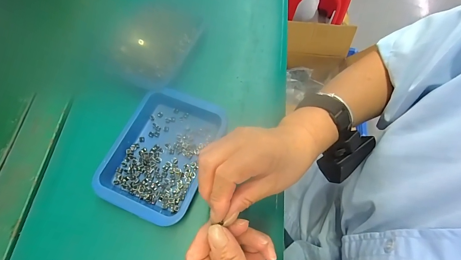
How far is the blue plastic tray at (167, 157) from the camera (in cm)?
31.9
